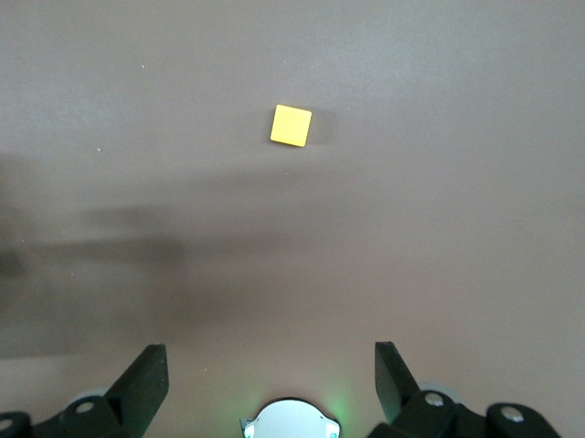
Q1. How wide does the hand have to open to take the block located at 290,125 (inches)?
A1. 2.1 in

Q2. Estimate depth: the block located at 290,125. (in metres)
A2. 0.499 m

